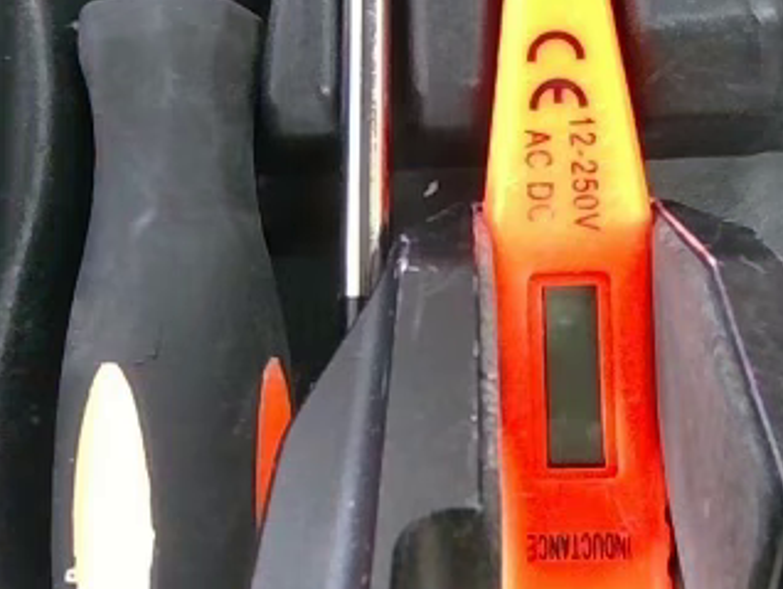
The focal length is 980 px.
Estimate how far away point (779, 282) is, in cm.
8.1
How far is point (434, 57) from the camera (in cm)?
10.4
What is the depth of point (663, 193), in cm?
11.4
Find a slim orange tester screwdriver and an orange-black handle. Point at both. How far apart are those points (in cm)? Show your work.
Slim orange tester screwdriver: pixel (552, 131), depth ~ 9.5 cm
Orange-black handle: pixel (166, 405), depth ~ 9.3 cm
Difference across the image ~ 4.5 cm
Depth difference = 9.5 - 9.3 = 0.2 cm
Distance = sqrt(difference across the image**2 + depth difference**2) = sqrt(4.5**2 + 0.2**2) = 4.5 cm
